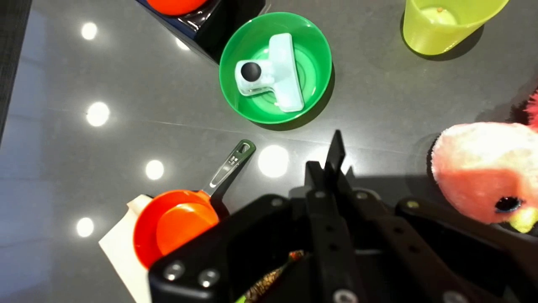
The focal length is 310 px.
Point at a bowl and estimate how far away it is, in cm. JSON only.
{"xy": [247, 46], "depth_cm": 35.7}
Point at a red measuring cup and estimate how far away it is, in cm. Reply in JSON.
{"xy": [178, 216], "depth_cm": 37.5}
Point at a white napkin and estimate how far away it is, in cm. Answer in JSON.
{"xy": [116, 241], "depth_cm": 40.7}
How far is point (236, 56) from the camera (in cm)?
35.5
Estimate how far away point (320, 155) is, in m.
0.350
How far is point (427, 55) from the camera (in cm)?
33.1
